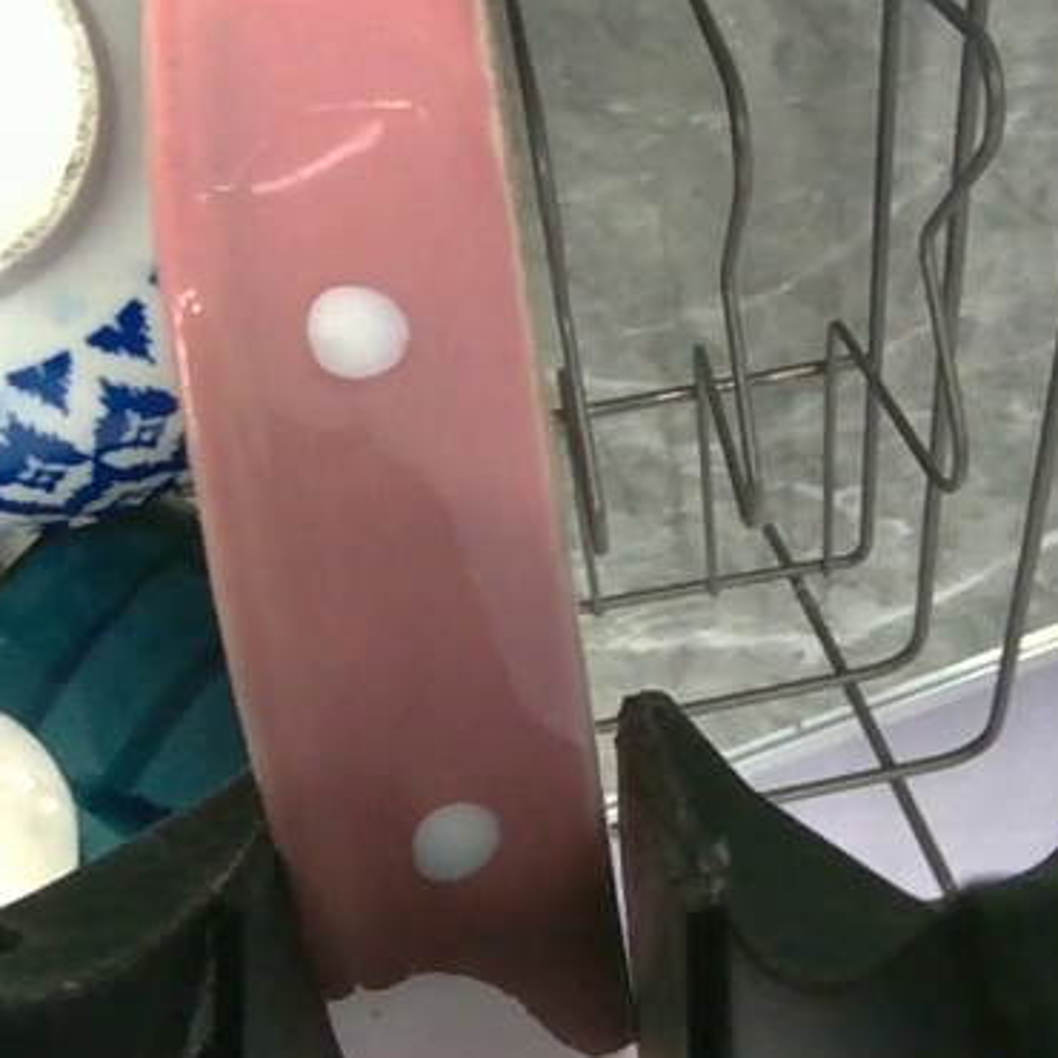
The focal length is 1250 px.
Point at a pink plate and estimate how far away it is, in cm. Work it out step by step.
Pixel: (335, 227)
Opposite edges: (211, 568), (557, 519)
Apparent span = sqrt((557 - 211)^2 + (568 - 519)^2) = 349 px
Actual span ≈ 2.6 cm
Depth = focal length * actual span / apparent span = 1250 * 2.6 / 349 = 9.3 cm
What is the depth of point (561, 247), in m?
0.264
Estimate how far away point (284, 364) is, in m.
0.086
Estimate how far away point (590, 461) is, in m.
0.305
